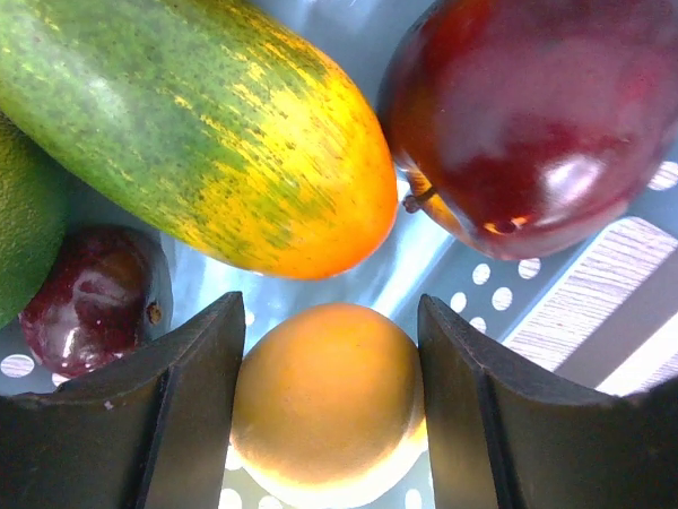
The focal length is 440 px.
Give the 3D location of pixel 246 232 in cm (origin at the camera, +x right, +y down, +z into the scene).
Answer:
(-2.2, -0.5, 10.5)

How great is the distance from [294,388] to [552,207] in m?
0.077

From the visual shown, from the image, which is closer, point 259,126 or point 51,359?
point 259,126

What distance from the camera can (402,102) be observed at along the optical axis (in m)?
0.113

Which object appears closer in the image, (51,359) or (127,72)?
(127,72)

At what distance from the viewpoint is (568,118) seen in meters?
0.095

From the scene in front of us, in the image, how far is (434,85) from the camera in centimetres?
10.5

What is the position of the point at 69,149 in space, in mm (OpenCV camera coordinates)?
(-58, -22, 93)

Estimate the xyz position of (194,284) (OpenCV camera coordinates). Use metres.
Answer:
(-0.058, 0.012, 0.176)

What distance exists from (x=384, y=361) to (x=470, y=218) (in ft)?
0.144

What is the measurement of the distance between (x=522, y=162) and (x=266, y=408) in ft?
0.282

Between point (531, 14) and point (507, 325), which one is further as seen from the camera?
point (507, 325)

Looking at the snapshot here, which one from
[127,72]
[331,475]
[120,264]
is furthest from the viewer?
[120,264]

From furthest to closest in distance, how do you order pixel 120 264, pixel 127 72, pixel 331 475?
pixel 120 264, pixel 331 475, pixel 127 72

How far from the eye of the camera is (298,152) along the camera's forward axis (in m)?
0.097

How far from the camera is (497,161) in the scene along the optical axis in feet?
0.335

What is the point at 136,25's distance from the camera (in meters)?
0.083

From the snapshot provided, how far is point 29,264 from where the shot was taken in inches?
4.44

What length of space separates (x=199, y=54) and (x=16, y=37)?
32mm

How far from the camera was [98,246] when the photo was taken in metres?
0.136

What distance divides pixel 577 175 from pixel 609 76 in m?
0.021

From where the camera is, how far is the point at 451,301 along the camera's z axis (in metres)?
0.184

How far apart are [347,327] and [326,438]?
29 mm
